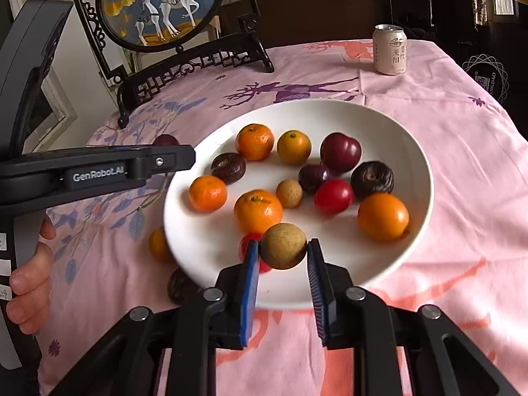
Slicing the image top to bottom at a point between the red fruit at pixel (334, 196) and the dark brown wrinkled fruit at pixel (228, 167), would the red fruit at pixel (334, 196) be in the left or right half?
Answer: Right
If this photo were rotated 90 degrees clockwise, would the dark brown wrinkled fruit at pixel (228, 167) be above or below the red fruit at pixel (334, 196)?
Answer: Above
